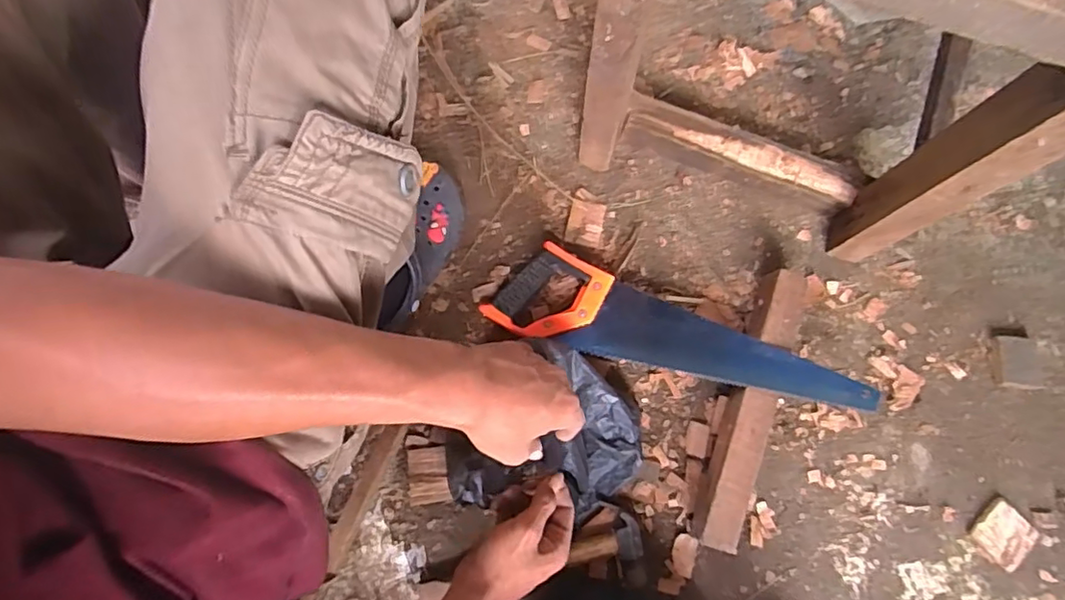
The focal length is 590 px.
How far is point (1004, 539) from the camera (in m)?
0.66
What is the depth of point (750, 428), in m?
0.65
